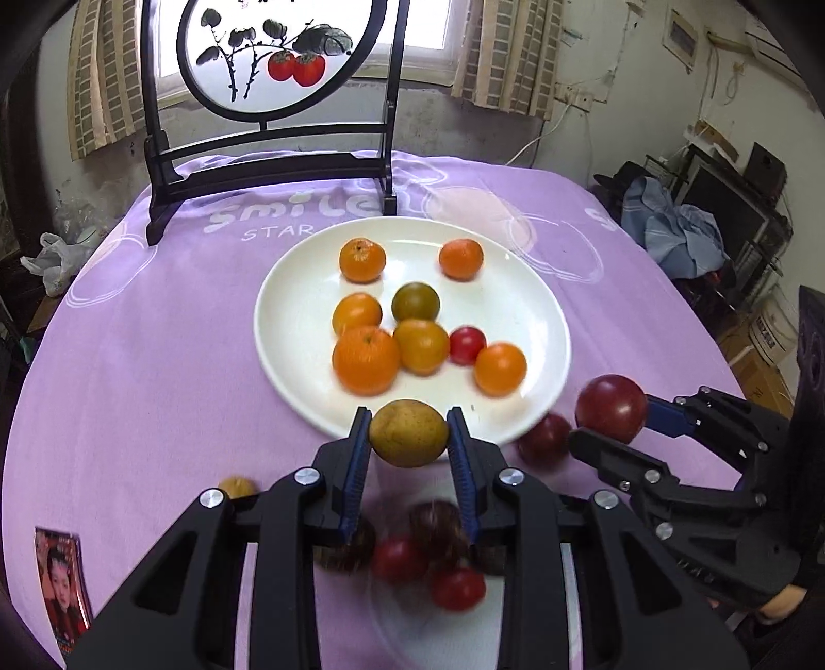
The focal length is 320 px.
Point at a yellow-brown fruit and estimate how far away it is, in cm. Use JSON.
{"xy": [409, 432], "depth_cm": 10.3}
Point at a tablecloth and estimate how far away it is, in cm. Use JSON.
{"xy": [155, 320], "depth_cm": 23.5}
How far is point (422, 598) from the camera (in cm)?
14.0
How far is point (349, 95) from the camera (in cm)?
76.3
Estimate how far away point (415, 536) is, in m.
0.145
